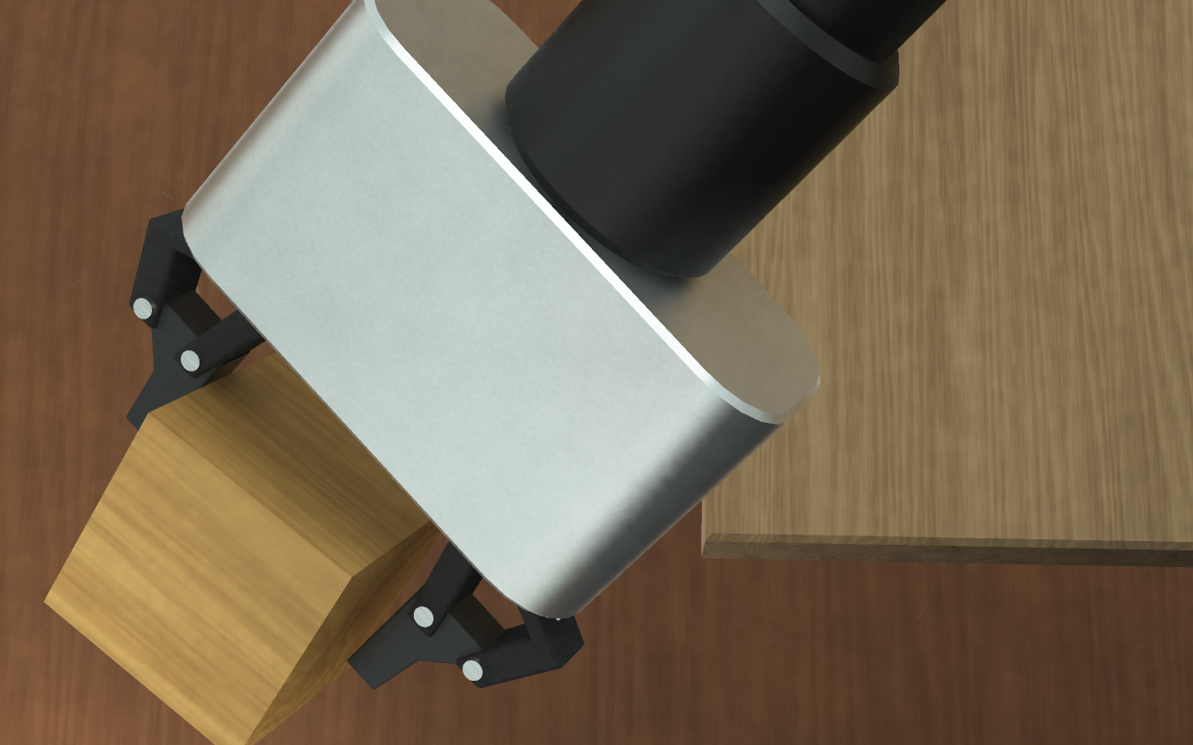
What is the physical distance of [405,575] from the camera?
0.444m

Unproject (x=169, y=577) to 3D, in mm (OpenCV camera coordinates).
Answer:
(-88, 42, 410)

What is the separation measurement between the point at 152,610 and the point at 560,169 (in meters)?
0.134

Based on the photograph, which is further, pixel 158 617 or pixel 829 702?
pixel 829 702

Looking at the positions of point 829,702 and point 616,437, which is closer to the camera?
point 616,437

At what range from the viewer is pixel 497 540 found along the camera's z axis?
1.245 ft

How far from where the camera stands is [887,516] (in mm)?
564

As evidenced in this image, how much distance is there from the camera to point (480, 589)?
52.62 inches

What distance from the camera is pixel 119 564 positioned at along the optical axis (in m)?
0.414

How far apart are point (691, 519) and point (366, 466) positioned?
92.9 centimetres

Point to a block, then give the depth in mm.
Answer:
[241,553], 402 mm

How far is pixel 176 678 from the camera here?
41.6 cm

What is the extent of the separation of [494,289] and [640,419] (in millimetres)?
36

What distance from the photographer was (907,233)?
0.587 metres

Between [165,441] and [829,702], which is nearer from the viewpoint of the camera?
[165,441]

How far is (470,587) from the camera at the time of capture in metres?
0.416

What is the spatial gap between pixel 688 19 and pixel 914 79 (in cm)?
27.3

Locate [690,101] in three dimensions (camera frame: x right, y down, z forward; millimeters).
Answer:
(16, -47, 345)
